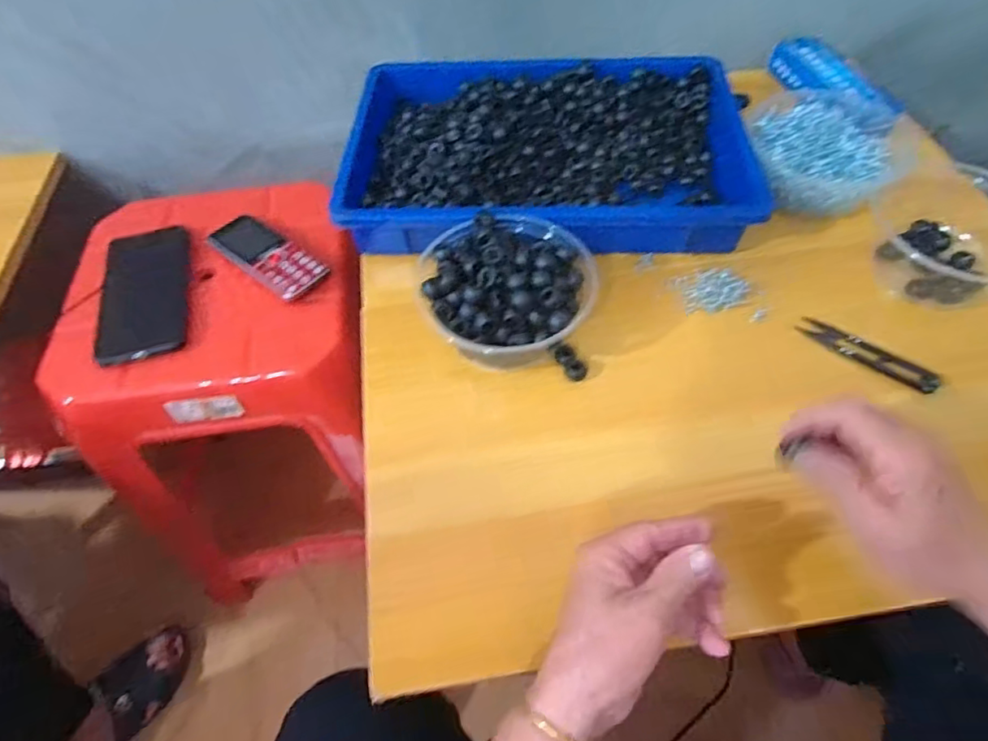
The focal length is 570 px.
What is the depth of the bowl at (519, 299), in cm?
45.1
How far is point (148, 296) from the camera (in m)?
0.544
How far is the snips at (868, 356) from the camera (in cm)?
44.3
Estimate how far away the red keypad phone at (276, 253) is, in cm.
56.5
